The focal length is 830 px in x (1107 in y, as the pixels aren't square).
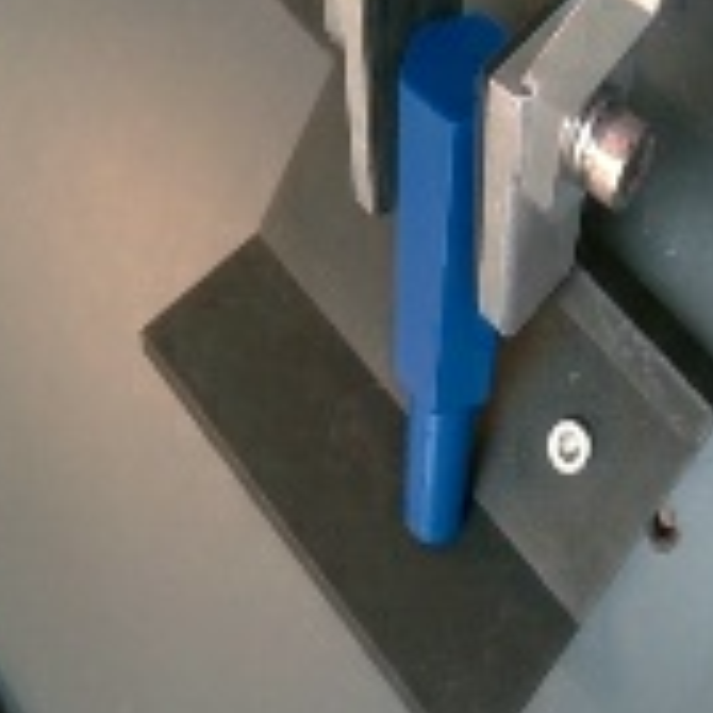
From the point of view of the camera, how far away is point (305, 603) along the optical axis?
0.247 metres

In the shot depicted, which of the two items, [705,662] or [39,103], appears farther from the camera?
[39,103]

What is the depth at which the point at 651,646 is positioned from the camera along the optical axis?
0.648 feet

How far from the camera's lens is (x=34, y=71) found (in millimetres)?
290

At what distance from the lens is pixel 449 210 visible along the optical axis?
0.137 m

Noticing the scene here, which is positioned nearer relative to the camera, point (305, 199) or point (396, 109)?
point (396, 109)

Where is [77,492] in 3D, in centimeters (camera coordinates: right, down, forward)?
(-9.5, 3.5, 29.1)

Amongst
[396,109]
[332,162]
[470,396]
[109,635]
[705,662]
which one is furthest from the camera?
[109,635]

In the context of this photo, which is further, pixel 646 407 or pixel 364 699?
pixel 364 699

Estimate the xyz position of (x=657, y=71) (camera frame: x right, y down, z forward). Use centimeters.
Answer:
(7.1, -5.0, 19.2)

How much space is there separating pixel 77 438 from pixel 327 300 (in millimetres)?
110

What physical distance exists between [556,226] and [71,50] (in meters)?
0.206

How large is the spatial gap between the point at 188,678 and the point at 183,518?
1.56 inches

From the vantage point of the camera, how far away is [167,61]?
0.262 metres

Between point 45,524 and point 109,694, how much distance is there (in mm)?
51

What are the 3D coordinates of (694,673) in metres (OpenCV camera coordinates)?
(0.082, 0.057, 0.193)

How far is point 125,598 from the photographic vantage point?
11.13 inches

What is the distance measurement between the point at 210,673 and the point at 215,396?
0.281 feet

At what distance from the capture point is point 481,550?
0.675 feet

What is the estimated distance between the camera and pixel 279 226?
0.237m

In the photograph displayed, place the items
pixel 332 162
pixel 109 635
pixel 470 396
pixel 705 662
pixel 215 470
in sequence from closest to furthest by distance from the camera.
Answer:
pixel 470 396, pixel 705 662, pixel 332 162, pixel 215 470, pixel 109 635

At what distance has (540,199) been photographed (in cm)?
11.1
